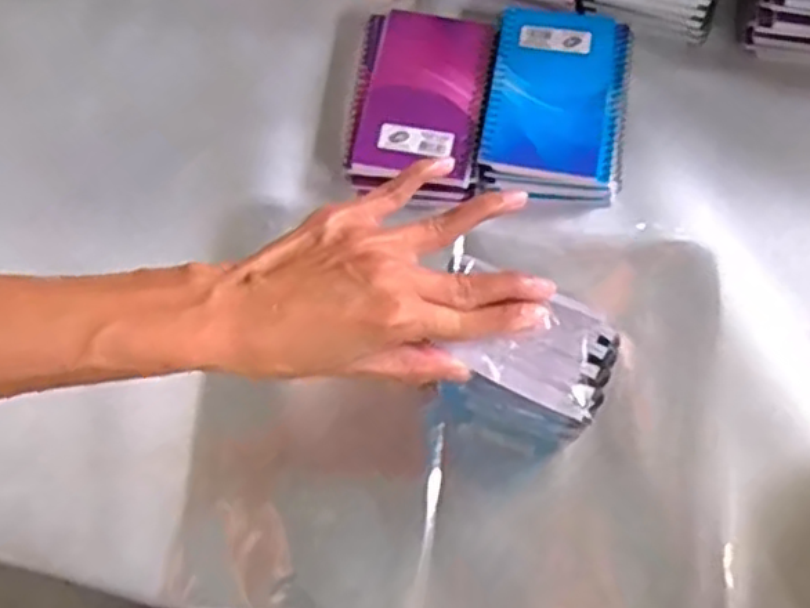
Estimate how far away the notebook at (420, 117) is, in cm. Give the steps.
Endpoints: (448, 17), (420, 199)
True size ≈ 13.3 cm
Apparent size = √((448 - 420)² + (199 - 17)²) = 184 px
Focal length ≈ 850 px
Distance = focal length · true size / apparent size = 850 · 13.3 / 184 = 61.4 cm
